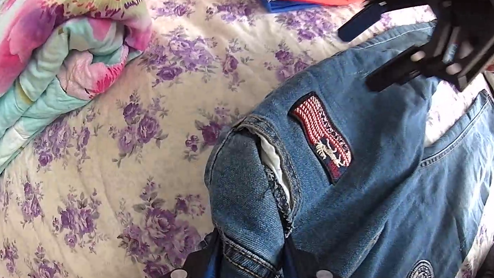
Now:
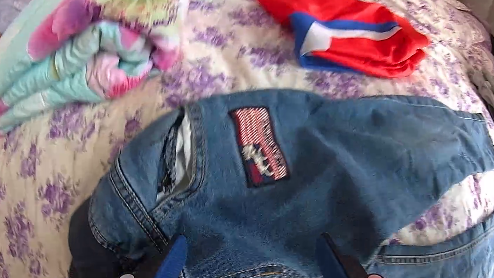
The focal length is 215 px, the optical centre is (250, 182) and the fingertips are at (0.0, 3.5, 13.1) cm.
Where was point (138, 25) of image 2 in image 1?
[108, 11]
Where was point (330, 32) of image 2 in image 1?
out of view
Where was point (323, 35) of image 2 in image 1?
out of view
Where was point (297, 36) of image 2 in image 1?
out of view
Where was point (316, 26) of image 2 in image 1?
out of view
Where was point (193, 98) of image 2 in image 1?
[184, 64]
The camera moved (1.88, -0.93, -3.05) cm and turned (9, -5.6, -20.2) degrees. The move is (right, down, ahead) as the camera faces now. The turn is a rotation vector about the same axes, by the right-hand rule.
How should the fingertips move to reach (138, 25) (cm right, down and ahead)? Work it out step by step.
Same point in image 1: (108, 11)
Lens distortion: too large to triangulate
Depth by eye: about 13.6 cm
Right of the camera: about -10.2 cm
Down from the camera: about -14.3 cm
From the fingertips = (right, down, depth) - fingertips = (-10.2, -14.3, 13.6) - (0.0, 3.5, 13.1) = (-10.2, -17.8, 0.5) cm
Between the fingers? no
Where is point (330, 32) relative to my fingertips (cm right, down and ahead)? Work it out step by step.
Same point in image 1: out of view, so can't triangulate
Depth by eye: about 21.0 cm
Right of the camera: about 10.1 cm
Down from the camera: about -18.9 cm
From the fingertips = (right, down, depth) - fingertips = (10.1, -18.9, 21.0) - (0.0, 3.5, 13.1) = (10.1, -22.4, 7.9) cm
Between the fingers? no
